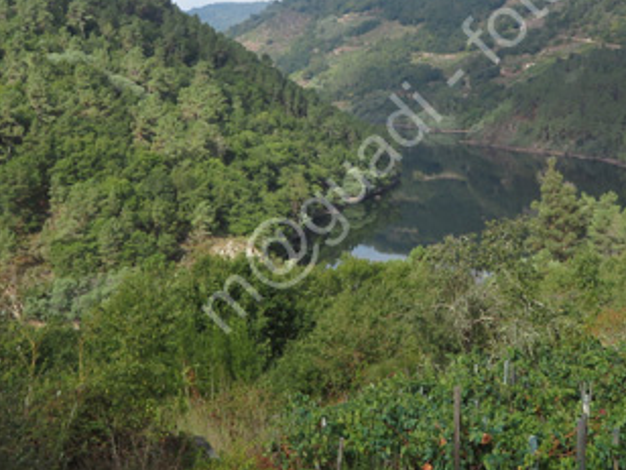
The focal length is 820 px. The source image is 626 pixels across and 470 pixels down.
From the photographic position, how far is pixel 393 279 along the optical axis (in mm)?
32789

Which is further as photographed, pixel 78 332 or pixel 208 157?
pixel 208 157

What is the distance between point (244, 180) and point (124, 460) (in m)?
66.1

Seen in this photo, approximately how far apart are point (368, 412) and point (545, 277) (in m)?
13.5

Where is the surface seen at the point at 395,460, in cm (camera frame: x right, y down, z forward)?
(93, 243, 916)

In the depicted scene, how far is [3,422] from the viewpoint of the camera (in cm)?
772

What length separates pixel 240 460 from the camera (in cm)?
1023

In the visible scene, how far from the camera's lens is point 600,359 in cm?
1137

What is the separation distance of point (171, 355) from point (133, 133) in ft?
210

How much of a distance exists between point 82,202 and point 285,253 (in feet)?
67.4

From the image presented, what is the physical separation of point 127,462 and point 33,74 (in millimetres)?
76822

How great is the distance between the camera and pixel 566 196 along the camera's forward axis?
5187 cm

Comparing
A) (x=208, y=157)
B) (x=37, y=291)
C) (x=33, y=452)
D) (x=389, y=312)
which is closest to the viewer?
(x=33, y=452)

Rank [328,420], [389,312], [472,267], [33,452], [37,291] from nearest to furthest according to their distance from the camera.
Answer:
1. [33,452]
2. [328,420]
3. [472,267]
4. [389,312]
5. [37,291]

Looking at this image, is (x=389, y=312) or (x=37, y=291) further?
(x=37, y=291)

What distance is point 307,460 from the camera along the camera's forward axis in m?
10.2

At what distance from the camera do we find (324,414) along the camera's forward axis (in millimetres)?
10621

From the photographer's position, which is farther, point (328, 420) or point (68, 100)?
point (68, 100)

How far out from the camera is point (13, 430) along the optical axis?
7.82m

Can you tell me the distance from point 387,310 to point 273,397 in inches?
251

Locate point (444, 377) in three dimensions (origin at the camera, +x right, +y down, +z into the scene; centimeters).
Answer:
(183, 193, 1131)

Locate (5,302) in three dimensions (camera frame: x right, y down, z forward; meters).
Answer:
(-3.79, 0.79, 10.81)

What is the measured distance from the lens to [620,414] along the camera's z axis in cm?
834
